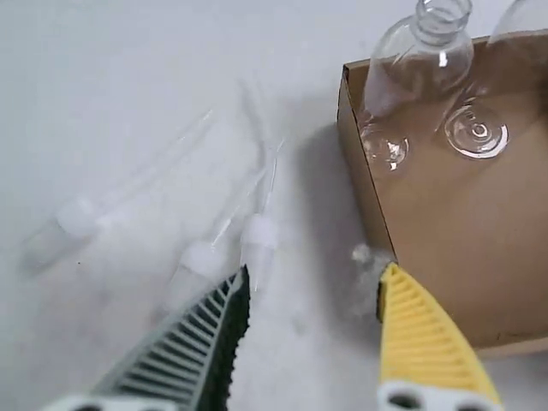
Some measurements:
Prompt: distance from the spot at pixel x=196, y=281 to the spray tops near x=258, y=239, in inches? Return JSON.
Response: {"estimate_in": 1.6}

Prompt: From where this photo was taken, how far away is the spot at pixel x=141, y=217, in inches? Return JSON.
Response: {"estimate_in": 9.2}

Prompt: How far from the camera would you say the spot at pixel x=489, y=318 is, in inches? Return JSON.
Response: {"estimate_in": 7.9}

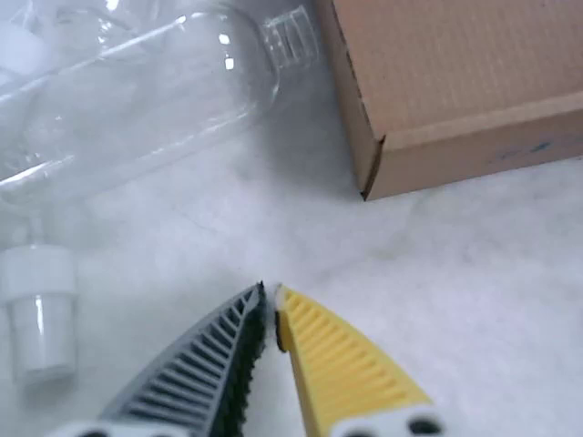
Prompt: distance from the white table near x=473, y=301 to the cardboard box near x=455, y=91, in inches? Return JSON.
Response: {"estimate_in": 2.8}

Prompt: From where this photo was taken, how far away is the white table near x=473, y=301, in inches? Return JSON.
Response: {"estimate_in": 5.3}

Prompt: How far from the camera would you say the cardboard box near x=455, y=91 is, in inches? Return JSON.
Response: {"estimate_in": 5.6}

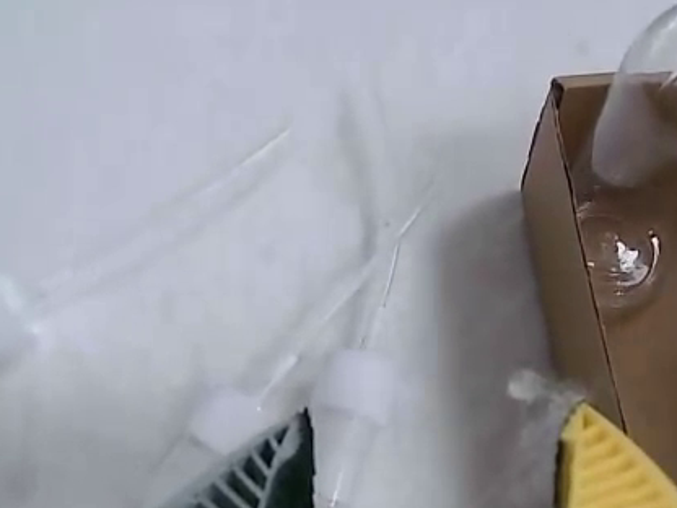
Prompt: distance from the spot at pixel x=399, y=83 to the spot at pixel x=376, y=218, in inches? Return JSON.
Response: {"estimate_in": 2.2}

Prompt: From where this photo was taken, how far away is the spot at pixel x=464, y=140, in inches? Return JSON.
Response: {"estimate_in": 9.9}

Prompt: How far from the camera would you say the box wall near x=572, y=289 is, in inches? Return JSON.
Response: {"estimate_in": 7.6}

